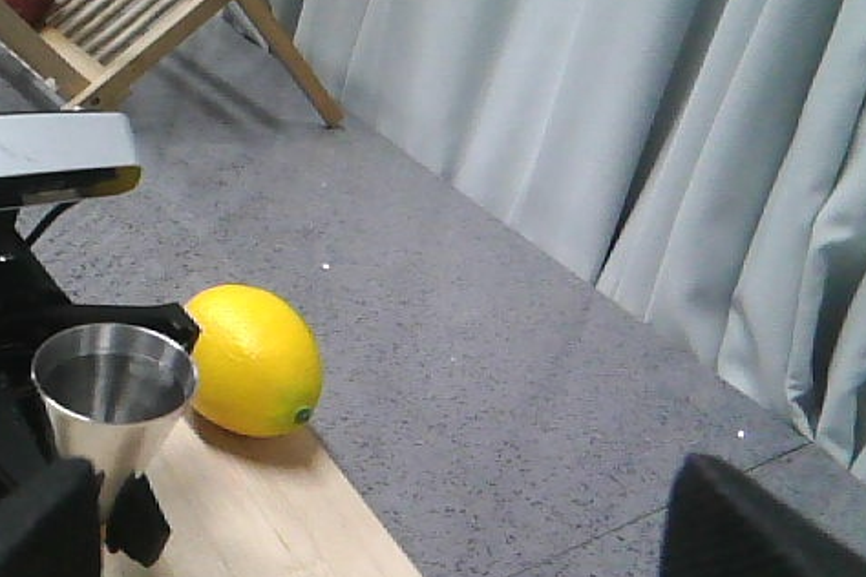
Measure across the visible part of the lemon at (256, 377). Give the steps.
Physical size: about 7.3 cm
Edge pixels: (248, 285), (262, 435)
Size in pixels = sqrt((262 - 248)^2 + (435 - 285)^2) = 151 px
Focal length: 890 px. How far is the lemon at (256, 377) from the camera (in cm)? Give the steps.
Depth = focal length * physical size / size in pixels = 890 * 7.3 / 151 = 43.0 cm
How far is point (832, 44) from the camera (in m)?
0.549
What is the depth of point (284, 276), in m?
0.619
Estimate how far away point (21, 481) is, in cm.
26.9
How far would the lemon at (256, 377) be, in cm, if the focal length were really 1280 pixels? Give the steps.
Depth = focal length * physical size / size in pixels = 1280 * 7.3 / 151 = 61.9 cm
